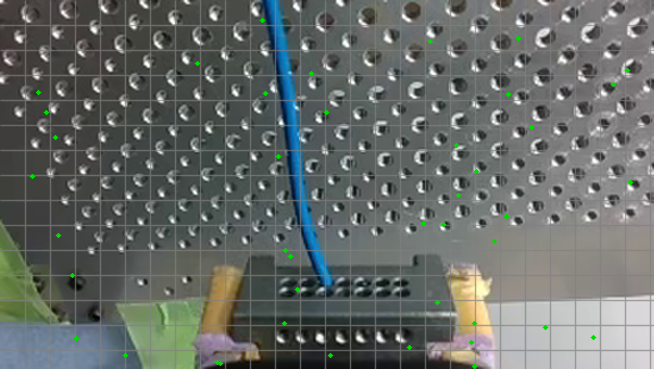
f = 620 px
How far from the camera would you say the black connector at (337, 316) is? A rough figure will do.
I'd say 106 mm.
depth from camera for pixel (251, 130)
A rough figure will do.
Roughly 330 mm from the viewpoint.
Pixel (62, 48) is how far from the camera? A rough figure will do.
Around 311 mm.
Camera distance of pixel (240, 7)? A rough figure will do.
Roughly 290 mm.
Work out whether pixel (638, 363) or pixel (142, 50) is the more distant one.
Pixel (638, 363) is the farther one.
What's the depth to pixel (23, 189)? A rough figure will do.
It's 368 mm away.
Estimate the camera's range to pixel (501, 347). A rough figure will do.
About 414 mm from the camera.
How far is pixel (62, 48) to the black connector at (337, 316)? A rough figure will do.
260 mm
